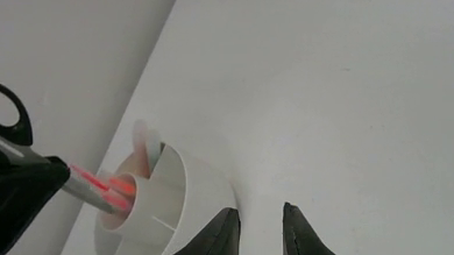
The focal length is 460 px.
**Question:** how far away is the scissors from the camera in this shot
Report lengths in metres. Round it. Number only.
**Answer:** 0.31

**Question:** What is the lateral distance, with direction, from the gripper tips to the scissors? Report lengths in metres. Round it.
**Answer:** 0.18 left

